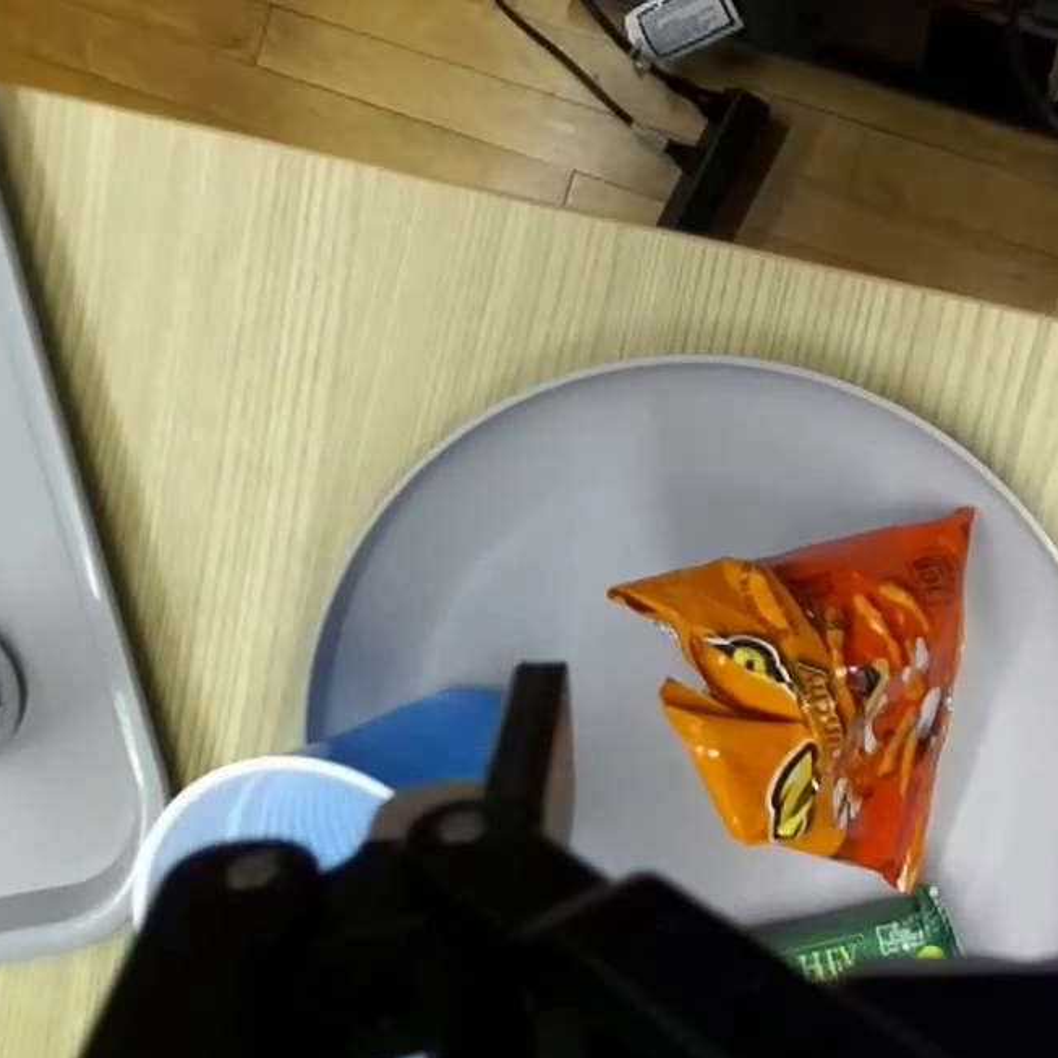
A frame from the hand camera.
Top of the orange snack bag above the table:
7.5 cm
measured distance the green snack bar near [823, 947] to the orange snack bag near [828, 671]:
11.9 cm
